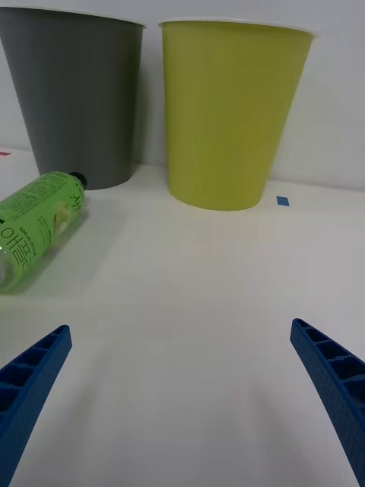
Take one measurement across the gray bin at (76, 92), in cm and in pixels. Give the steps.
True size: about 16.6 cm
Edge pixels: (17, 95), (135, 104)
Apparent size = sqrt((135 - 17)^2 + (104 - 95)^2) = 118 px
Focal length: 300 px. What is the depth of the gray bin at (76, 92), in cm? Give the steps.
Depth = focal length * true size / apparent size = 300 * 16.6 / 118 = 42.2 cm
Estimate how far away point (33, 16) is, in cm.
33.7
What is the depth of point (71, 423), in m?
0.177
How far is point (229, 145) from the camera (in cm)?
39.1
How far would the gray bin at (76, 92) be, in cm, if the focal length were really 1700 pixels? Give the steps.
Depth = focal length * true size / apparent size = 1700 * 16.6 / 118 = 239.2 cm
